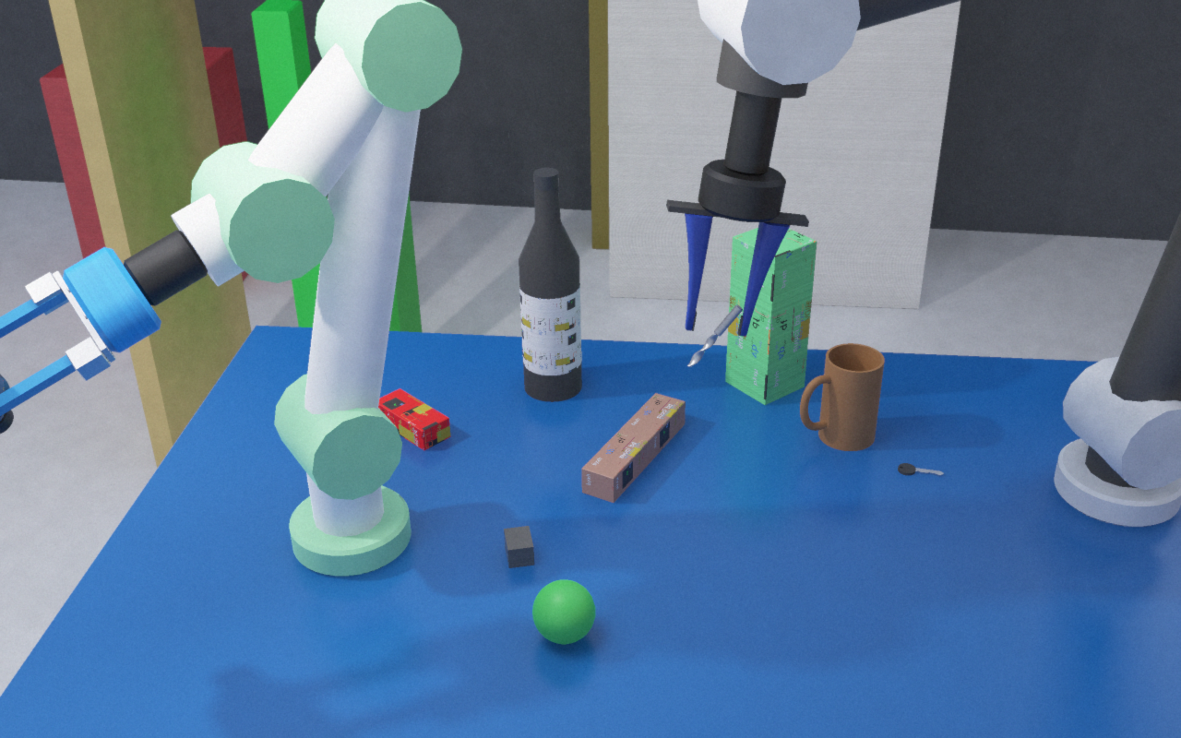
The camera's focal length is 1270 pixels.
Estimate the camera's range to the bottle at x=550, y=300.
1.56 m

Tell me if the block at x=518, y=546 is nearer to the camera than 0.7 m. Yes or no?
No

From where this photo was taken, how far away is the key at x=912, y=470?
1.49 m

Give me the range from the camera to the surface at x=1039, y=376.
1.67 m

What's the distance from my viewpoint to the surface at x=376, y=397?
1.30 m

